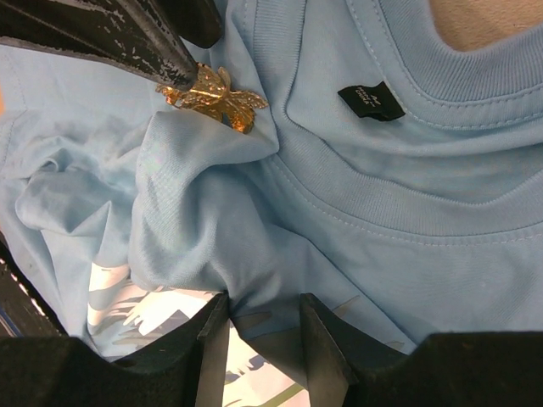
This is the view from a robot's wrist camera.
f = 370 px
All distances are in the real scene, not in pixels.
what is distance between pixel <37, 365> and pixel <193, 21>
12.9 cm.
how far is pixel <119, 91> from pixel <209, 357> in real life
15.7 cm.
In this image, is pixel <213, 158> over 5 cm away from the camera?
Yes.
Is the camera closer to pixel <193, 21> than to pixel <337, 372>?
No.
